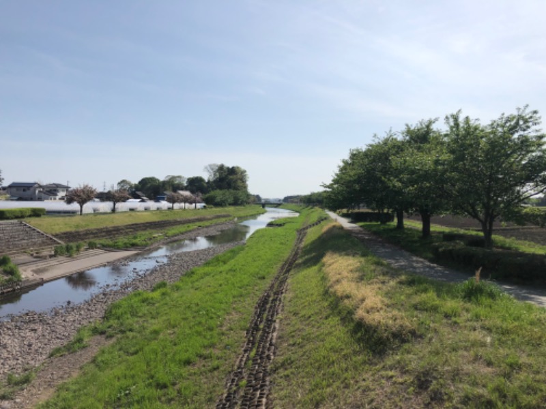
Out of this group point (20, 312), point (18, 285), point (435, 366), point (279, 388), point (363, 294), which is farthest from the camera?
point (18, 285)

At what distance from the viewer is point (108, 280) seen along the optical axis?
21.8m

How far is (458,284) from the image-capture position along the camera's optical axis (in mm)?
9133

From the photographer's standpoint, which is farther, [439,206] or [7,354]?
[439,206]

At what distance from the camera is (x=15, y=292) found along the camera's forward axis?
60.6 feet

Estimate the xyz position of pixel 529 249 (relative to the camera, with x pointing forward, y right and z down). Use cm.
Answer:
(1756, 1425, 248)

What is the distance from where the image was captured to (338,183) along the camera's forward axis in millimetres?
31656

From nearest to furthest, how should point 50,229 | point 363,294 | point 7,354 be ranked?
1. point 363,294
2. point 7,354
3. point 50,229

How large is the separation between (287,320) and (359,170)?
19602 mm

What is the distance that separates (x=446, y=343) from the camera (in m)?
6.11

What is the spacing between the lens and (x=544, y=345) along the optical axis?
5422 mm

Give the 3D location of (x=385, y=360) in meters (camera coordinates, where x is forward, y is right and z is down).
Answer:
(6.36, 2.25, 3.13)

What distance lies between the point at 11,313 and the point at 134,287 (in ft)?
19.1

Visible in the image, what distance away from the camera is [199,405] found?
724 cm

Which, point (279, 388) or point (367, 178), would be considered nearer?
point (279, 388)

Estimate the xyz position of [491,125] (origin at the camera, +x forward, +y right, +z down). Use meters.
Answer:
(17.00, 11.74, -4.27)

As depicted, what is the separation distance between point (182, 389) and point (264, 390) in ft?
6.71

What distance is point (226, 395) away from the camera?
295 inches

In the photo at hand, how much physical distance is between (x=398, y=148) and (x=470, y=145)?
37.9 feet

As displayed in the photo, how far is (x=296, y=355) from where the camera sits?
842 cm

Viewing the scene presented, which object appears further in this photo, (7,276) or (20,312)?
(7,276)

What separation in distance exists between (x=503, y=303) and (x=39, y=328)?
1658 cm

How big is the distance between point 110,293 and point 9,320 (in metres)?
4.68
